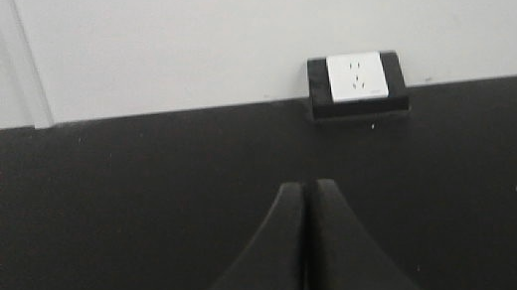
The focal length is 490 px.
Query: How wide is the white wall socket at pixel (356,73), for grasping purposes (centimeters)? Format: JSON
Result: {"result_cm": 8.7}
